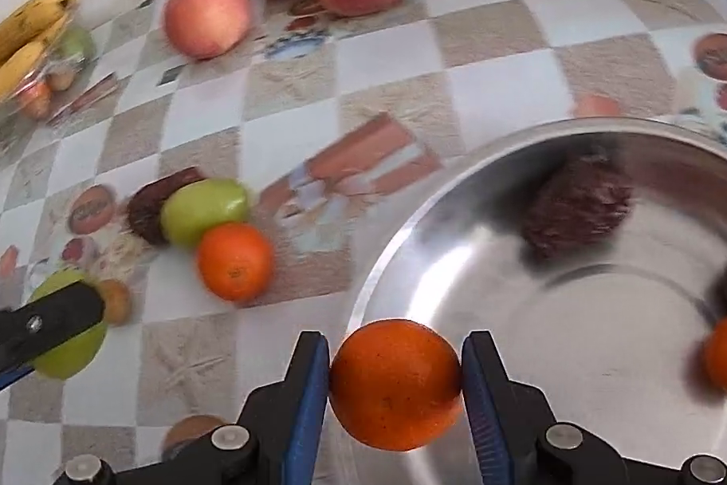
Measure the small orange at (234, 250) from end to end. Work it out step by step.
Physical size ≈ 3.9 cm
Edges: (234, 222), (234, 301)
Size in the image = 301 − 222 = 79 px
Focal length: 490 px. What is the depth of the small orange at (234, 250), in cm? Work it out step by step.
Depth = focal length × physical size ÷ size in the image = 490 × 3.9 ÷ 79 = 24.2 cm
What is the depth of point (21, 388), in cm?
25.6
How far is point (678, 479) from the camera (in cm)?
6.7
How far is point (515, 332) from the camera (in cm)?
21.1
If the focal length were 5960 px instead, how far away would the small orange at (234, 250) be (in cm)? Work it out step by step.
Depth = focal length × physical size ÷ size in the image = 5960 × 3.9 ÷ 79 = 294.2 cm
